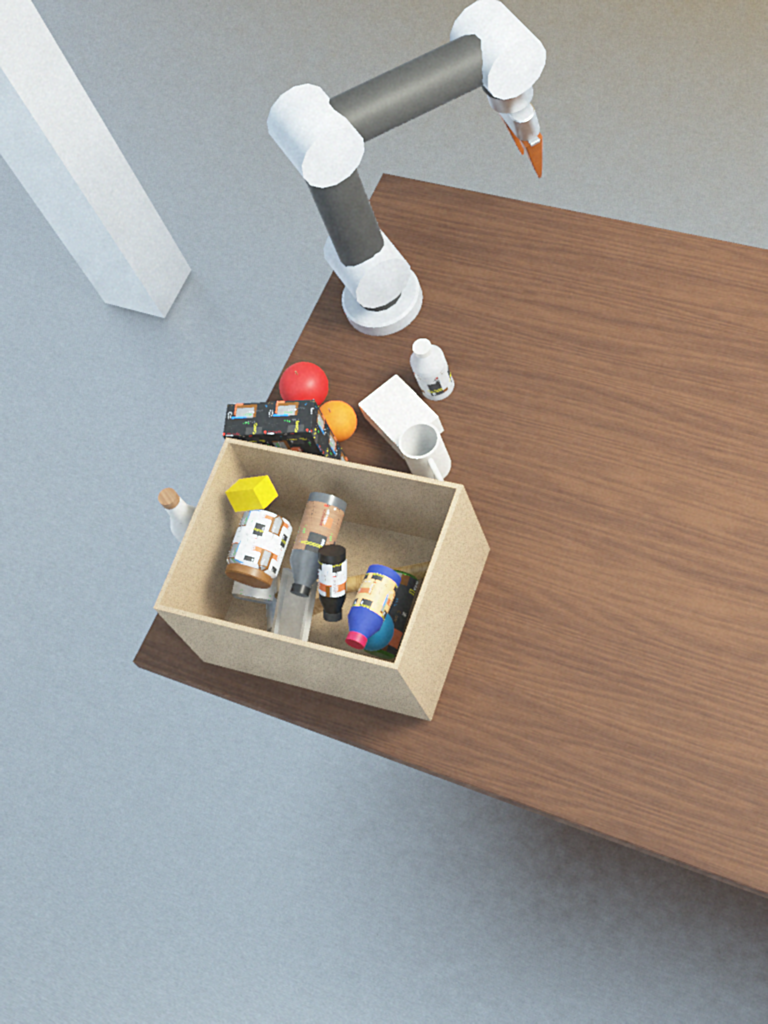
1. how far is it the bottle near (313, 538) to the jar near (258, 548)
0.09 metres
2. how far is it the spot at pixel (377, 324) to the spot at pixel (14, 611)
1.41 metres
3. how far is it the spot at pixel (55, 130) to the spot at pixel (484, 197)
1.09 metres
